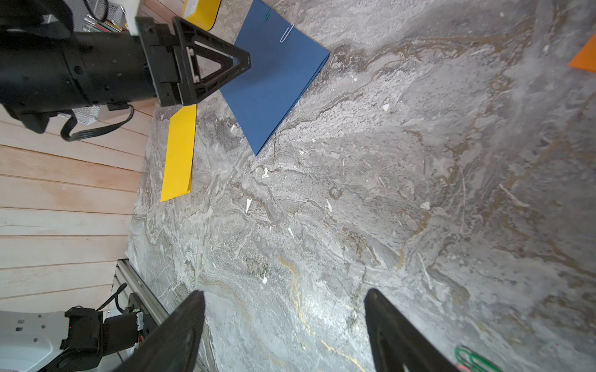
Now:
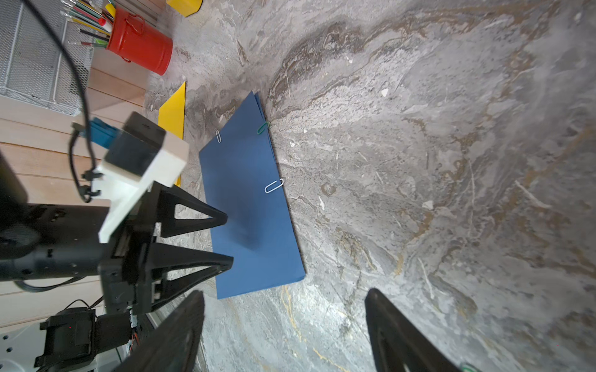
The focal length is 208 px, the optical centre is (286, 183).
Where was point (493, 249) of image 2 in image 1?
[482, 243]
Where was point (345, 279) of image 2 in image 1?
[351, 275]
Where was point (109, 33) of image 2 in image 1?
hidden
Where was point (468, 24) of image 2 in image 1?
[457, 51]
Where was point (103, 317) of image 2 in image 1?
[111, 319]
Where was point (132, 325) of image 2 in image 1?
[139, 328]
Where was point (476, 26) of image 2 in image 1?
[463, 53]
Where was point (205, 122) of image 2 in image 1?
[216, 131]
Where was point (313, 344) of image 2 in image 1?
[321, 337]
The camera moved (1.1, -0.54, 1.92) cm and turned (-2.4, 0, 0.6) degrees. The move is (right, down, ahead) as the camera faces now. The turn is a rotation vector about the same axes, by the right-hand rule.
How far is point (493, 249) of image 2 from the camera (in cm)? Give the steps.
Same point in image 1: (482, 243)
Lens distortion: small
Without the rotation = (482, 243) rotated by (2.4, 0, -0.6) degrees = (480, 232)
Shift in y = 232 - 249 = -17 px
Pixels from centre = 232 - 183 = 49 px
Depth = (focal length * move down - pixels from centre * move ahead) / shift = (208 * (-0.54) - 49 * 1.92) / (-17) = (-112.32 - 94.08) / (-17) = -206.4 / (-17) = 12.1 cm
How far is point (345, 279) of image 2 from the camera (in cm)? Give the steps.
Same point in image 1: (351, 275)
Lens distortion: small
Without the rotation = (351, 275) rotated by (2.4, 0, -0.6) degrees = (351, 264)
Shift in y = 264 - 279 = -15 px
Pixels from centre = 264 - 183 = 81 px
Depth = (focal length * move down - pixels from centre * move ahead) / shift = (208 * (-0.54) - 81 * 1.92) / (-15) = (-112.32 - 155.52) / (-15) = -267.84 / (-15) = 17.9 cm
